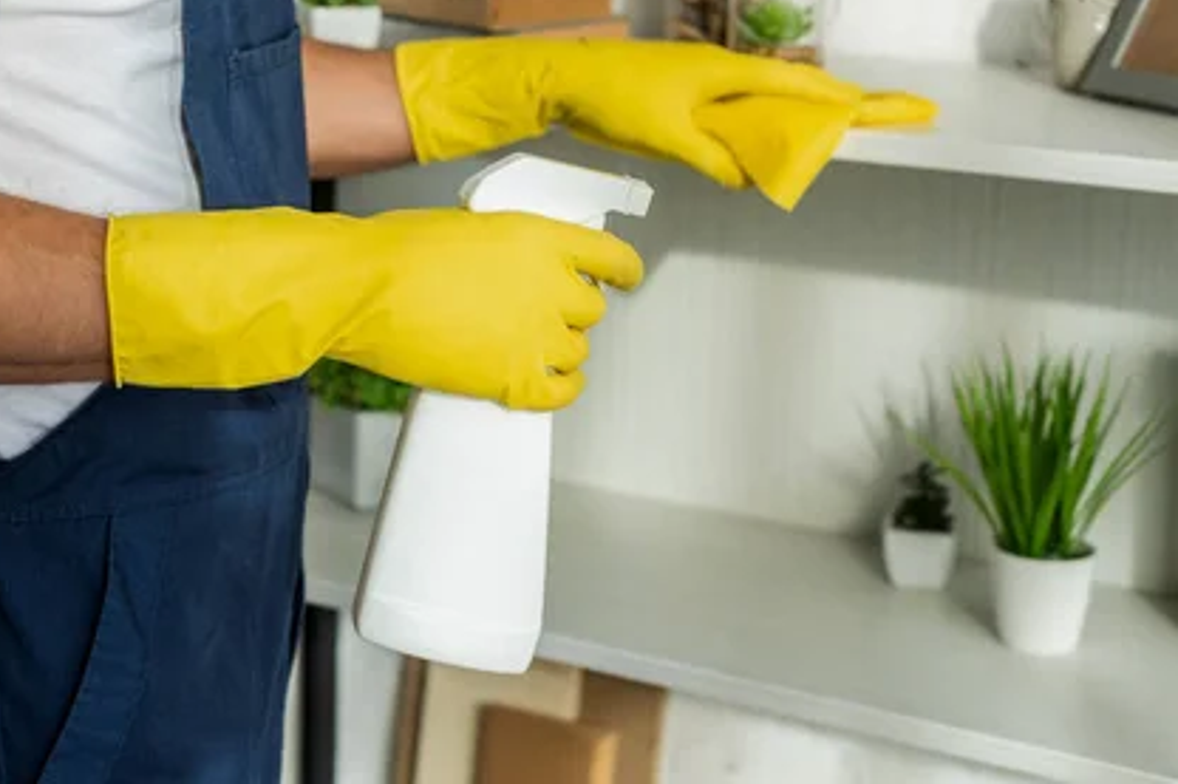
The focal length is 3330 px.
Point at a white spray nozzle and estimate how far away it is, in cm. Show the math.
Pixel: (556, 191)
Endpoints: (465, 185), (652, 199)
Size in the image = sqrt((652 - 465)^2 + (199 - 185)^2) = 188 px
Actual size: about 9.2 cm
Distance = focal length * actual size / size in the image = 3330 * 9.2 / 188 = 163.0 cm
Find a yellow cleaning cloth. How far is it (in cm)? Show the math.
Pixel: (799, 134)
Endpoints: (712, 137), (935, 111)
Size in the image = sqrt((935 - 712)^2 + (137 - 111)^2) = 225 px
Actual size: about 12.3 cm
Distance = focal length * actual size / size in the image = 3330 * 12.3 / 225 = 182.0 cm
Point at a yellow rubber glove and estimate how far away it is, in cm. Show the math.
Pixel: (361, 301)
Endpoints: (111, 295), (632, 284)
Size in the image = sqrt((632 - 111)^2 + (295 - 284)^2) = 521 px
Actual size: about 24.3 cm
Distance = focal length * actual size / size in the image = 3330 * 24.3 / 521 = 155.3 cm
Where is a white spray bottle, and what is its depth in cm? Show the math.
Pixel: (479, 479)
Endpoints: (434, 660), (553, 162)
Size in the image = sqrt((553 - 434)^2 + (660 - 162)^2) = 512 px
Actual size: about 24.9 cm
Distance = focal length * actual size / size in the image = 3330 * 24.9 / 512 = 161.9 cm
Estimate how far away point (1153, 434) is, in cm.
202.0
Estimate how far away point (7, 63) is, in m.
1.625
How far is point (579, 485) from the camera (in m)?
2.237
